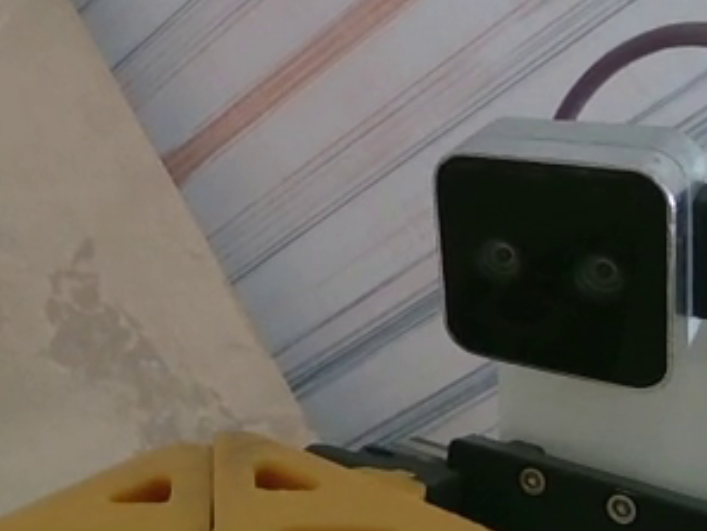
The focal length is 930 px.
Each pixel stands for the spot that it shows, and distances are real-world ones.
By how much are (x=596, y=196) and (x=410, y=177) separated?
61.6 centimetres

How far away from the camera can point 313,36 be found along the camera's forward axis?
792mm

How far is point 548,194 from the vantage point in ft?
0.539

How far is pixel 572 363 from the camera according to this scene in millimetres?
175

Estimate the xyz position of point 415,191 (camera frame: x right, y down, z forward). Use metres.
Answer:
(0.049, -0.061, 0.773)

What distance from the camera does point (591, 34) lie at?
717 mm

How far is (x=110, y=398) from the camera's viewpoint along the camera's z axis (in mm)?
559

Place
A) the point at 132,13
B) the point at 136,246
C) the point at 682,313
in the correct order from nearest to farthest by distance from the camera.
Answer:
the point at 682,313, the point at 136,246, the point at 132,13

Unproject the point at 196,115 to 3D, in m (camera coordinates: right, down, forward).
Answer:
(-0.144, -0.137, 0.838)

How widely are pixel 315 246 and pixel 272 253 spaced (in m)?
0.041

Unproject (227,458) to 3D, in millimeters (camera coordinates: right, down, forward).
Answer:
(-12, 17, 87)

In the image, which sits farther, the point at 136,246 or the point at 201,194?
the point at 201,194

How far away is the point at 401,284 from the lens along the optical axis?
78.3cm

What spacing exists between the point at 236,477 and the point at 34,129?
60.8cm

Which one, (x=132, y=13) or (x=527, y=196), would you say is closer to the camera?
(x=527, y=196)

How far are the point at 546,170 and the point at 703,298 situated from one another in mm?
33

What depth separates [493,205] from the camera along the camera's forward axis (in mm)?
170

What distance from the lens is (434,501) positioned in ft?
0.590

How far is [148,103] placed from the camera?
2.803ft

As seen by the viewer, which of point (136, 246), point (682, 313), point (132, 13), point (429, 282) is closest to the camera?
point (682, 313)

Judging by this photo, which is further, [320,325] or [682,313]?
[320,325]

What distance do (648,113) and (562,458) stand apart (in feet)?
1.870

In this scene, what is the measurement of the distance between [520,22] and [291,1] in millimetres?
197
